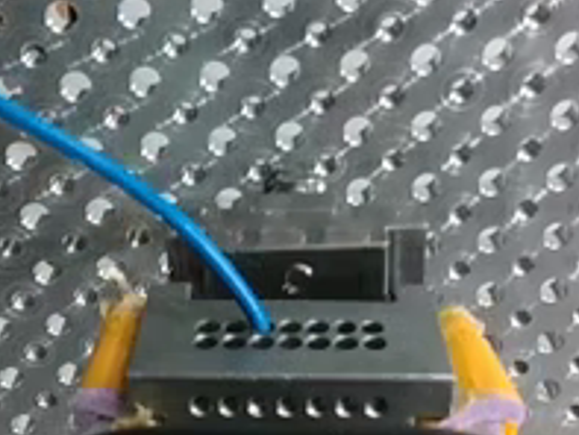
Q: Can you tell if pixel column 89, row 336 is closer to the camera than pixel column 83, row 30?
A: no
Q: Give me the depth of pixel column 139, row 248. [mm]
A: The camera sees pixel column 139, row 248 at a depth of 274 mm.
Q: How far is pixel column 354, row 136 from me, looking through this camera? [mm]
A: In this image, the depth of pixel column 354, row 136 is roughly 259 mm.
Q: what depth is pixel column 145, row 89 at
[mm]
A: The camera's distance to pixel column 145, row 89 comes out to 251 mm.
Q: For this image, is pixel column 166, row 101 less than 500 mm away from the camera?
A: yes
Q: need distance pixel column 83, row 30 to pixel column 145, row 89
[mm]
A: The segment joining pixel column 83, row 30 and pixel column 145, row 89 has a length of 23 mm.
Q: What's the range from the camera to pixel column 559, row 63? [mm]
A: As far as I can tell, pixel column 559, row 63 is 248 mm from the camera.
